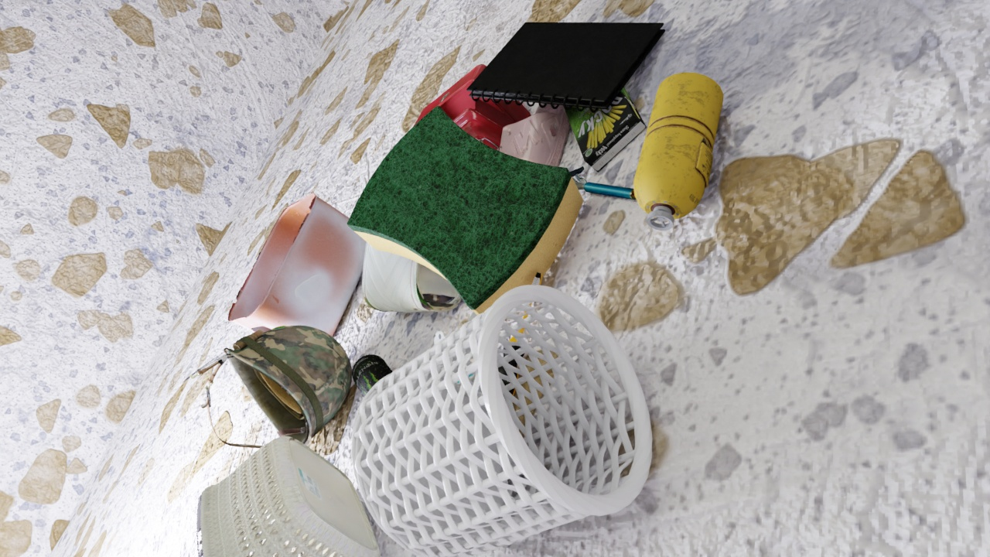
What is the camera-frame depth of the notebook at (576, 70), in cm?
96.6
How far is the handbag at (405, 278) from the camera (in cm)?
104.9
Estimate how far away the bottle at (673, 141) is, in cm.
71.7
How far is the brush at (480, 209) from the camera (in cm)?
88.4
